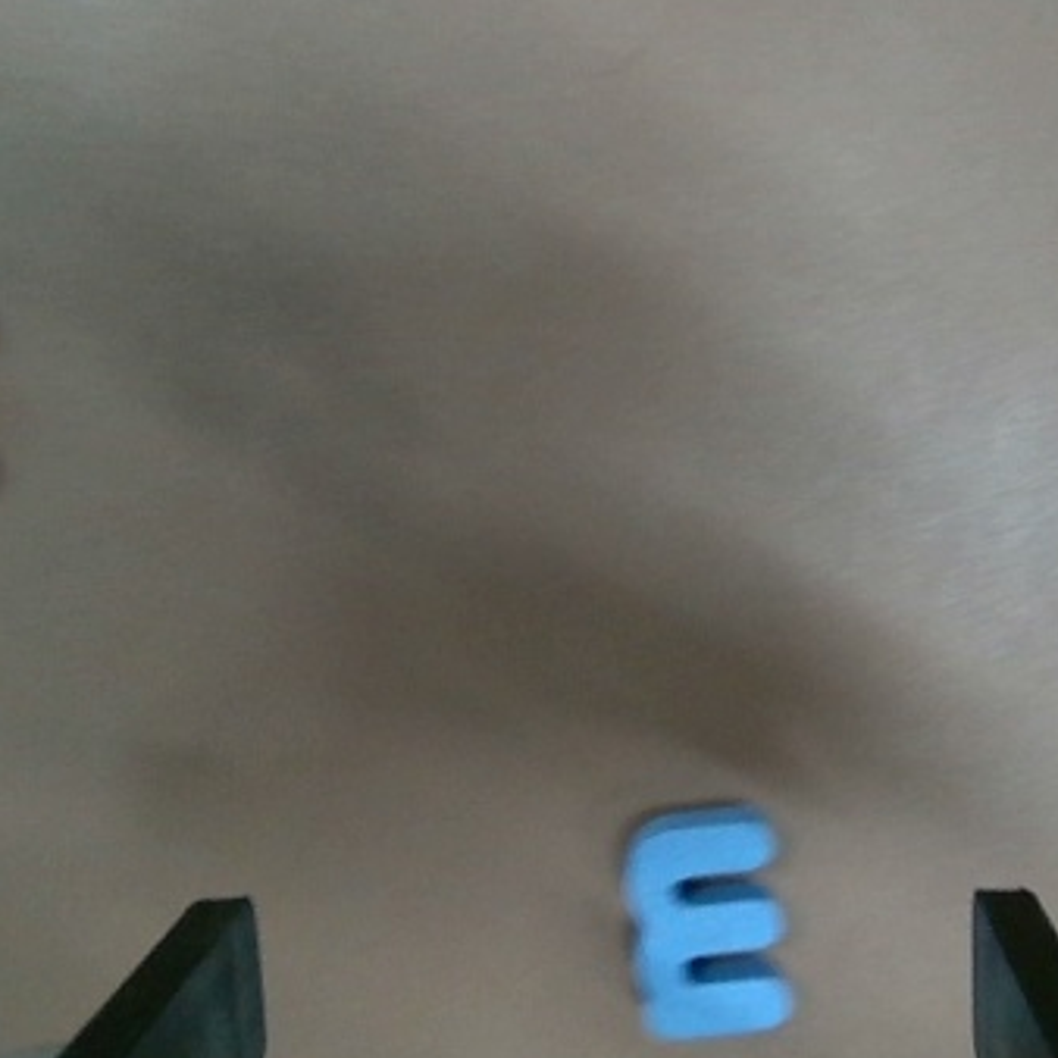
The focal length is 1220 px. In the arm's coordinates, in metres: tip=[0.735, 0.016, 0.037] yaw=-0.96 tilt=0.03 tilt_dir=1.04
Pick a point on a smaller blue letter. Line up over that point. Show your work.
Smaller blue letter: at (702, 918)
Where the gripper would land: (635, 806)
Error right in the picture ~ 0.011 m
Error up in the picture ~ -0.016 m
Picture right, in the arm's axes = (cos(yaw), sin(yaw)) = (cos(-0.96), sin(-0.96)) = (0.574, -0.819)
Picture up, in the arm's axes = (-sin(yaw), cos(yaw)) = (0.819, 0.574)
Move = error right * picture right + error up * picture up = 0.011 * (0.574, -0.819) + (-0.016) * (0.819, 0.574) = (-0.007, -0.018) m
Target = tip + move = (0.735, 0.016) + (-0.007, -0.018) = (0.728, -0.002) m
Length of the move = sqrt((-0.007)**2 + (-0.018)**2) = 0.019 m
Already lined up (within 0.02 m)? 0.019 < 0.02, so yes
